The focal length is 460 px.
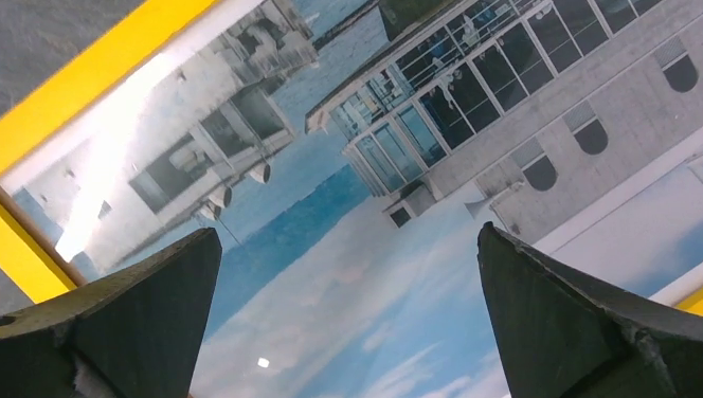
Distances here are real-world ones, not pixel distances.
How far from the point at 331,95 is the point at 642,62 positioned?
17.8 cm

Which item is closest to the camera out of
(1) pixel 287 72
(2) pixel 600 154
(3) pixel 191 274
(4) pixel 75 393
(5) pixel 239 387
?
(4) pixel 75 393

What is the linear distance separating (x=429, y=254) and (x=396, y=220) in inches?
1.11

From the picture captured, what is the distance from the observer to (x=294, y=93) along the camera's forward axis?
9.79 inches

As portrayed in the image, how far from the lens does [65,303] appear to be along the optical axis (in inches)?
3.40

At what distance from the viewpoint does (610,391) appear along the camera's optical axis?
0.245ft

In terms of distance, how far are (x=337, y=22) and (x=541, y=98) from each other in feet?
0.403

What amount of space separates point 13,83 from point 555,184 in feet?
1.014

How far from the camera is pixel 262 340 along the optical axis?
0.922 ft

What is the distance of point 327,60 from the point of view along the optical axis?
0.805 ft

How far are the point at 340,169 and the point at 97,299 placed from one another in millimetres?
180

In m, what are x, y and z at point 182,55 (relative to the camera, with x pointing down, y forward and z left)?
(-0.076, 0.238, 0.089)

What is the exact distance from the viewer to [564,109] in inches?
10.23

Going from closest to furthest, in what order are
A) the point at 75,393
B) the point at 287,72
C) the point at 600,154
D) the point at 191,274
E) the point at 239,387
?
the point at 75,393
the point at 191,274
the point at 287,72
the point at 600,154
the point at 239,387

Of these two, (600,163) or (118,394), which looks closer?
(118,394)

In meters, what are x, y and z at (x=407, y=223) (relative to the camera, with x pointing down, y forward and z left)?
(0.014, 0.268, -0.032)

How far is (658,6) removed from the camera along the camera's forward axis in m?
0.252

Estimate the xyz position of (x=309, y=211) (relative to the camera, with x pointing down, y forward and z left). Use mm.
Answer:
(7, 262, 24)

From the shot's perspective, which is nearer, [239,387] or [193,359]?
[193,359]

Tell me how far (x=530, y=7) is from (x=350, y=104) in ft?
0.368

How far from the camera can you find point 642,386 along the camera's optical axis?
66 mm

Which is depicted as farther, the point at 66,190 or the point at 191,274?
the point at 66,190

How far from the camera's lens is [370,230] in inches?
10.54
